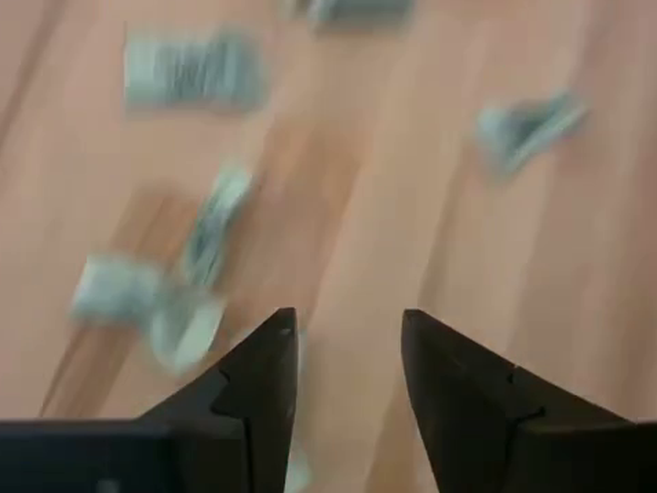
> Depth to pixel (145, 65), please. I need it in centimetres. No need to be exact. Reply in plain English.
Approximately 18 centimeters.
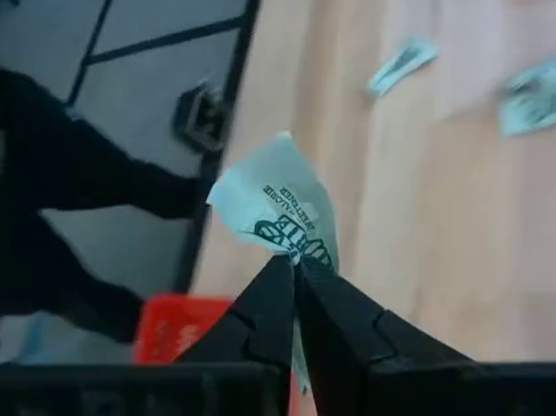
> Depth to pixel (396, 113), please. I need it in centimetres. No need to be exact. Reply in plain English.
Approximately 35 centimeters.
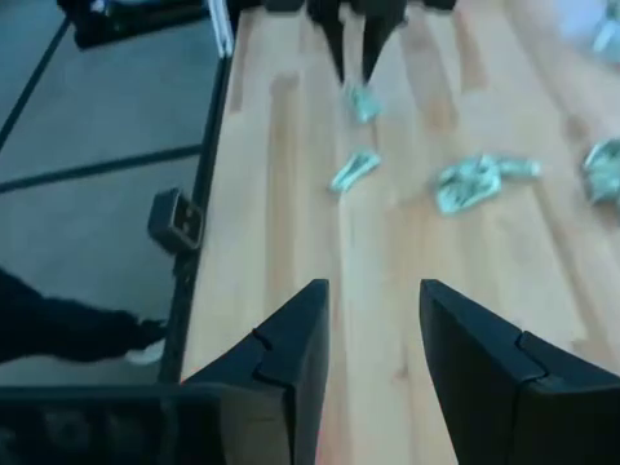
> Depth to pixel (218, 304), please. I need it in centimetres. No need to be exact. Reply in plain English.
Approximately 39 centimeters.
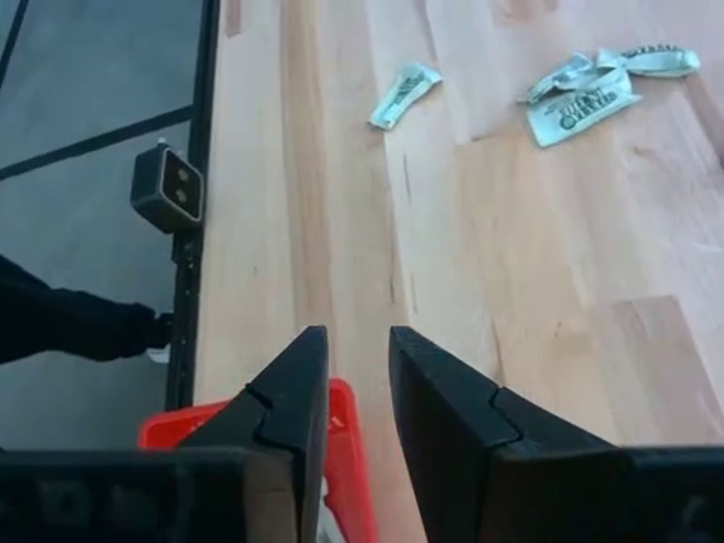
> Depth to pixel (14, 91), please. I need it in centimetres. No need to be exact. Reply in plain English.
Approximately 211 centimeters.
